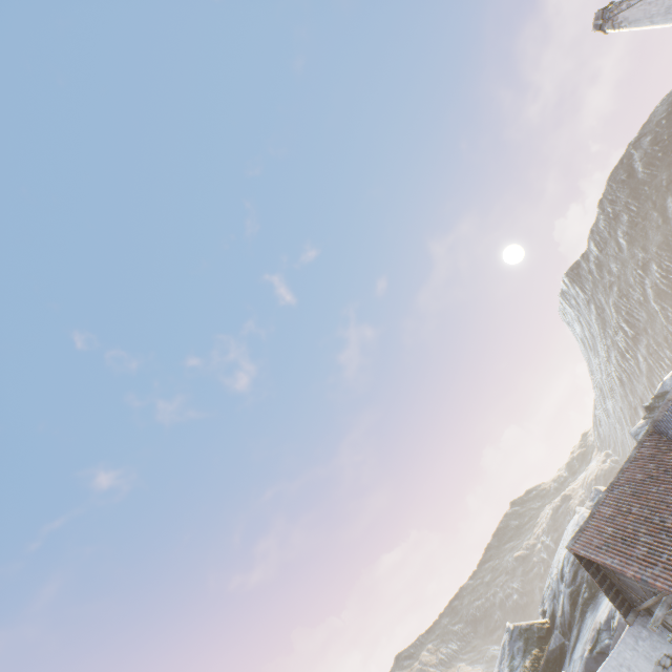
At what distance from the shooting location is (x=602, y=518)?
1506cm

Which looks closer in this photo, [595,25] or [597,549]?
[595,25]

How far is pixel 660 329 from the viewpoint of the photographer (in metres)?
78.7

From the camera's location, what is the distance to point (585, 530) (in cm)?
1510

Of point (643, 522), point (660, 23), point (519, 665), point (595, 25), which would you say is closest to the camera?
point (660, 23)

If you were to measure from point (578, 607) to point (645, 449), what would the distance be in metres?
17.6

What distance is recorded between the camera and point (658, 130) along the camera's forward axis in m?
79.7

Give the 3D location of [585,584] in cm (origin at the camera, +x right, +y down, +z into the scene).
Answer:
(1911, 1903, 2575)

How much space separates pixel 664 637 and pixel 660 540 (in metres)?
5.82

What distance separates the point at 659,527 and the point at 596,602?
678 inches

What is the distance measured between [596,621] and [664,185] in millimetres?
97283

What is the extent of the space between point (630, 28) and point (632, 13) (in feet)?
1.38

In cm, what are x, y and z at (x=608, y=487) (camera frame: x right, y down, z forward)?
(1301, 725, 1605)

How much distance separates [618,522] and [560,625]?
20.0 meters

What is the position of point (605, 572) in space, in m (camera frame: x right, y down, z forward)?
(12.01, 10.56, 14.98)

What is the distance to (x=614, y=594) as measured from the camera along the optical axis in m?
14.9

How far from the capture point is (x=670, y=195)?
75.9 m

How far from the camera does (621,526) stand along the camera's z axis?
14.2 metres

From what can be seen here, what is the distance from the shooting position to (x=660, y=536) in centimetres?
1287

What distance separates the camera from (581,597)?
2547cm

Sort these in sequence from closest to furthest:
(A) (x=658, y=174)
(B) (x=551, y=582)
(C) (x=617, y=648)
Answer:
(C) (x=617, y=648) → (B) (x=551, y=582) → (A) (x=658, y=174)

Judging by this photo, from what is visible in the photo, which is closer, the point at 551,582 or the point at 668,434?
the point at 668,434

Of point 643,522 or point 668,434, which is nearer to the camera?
point 643,522
